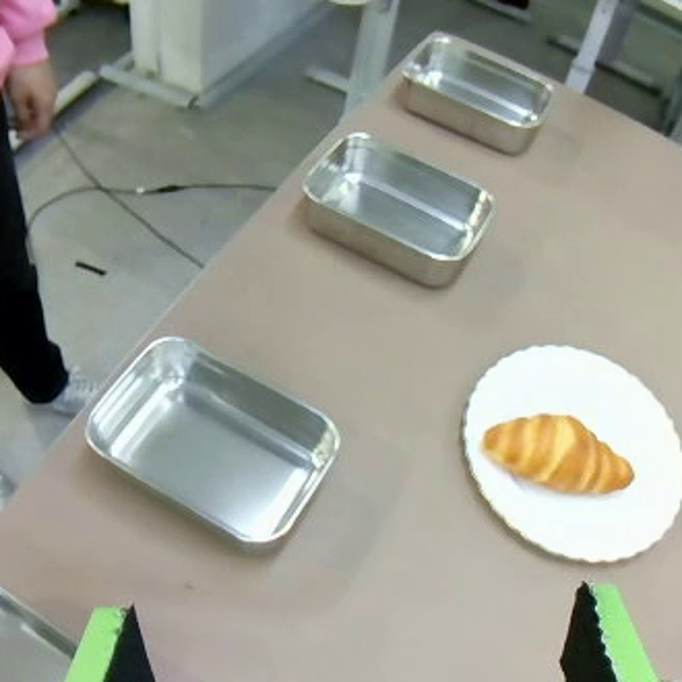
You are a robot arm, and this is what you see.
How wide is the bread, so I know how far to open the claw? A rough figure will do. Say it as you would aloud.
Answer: Seven centimetres.
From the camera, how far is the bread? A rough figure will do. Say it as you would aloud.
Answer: Sixty-two centimetres.
